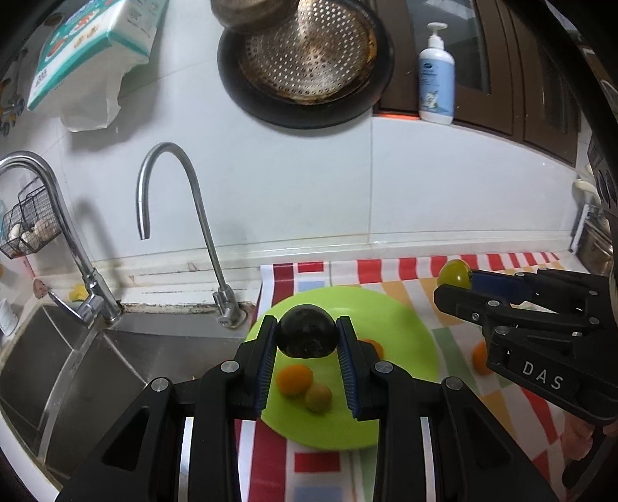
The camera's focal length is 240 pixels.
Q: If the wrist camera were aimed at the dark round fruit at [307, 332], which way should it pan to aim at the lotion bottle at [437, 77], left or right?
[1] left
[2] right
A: 2
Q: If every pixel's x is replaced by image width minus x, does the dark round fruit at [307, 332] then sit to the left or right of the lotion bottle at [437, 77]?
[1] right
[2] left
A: 1
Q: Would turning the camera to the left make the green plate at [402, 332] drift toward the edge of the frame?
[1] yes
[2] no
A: 1
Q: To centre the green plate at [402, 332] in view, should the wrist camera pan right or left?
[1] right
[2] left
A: 1
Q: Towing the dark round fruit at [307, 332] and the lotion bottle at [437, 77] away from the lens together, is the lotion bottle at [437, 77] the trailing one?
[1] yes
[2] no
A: 2
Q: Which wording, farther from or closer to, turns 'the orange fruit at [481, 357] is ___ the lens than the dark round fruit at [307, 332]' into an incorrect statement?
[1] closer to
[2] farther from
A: 1
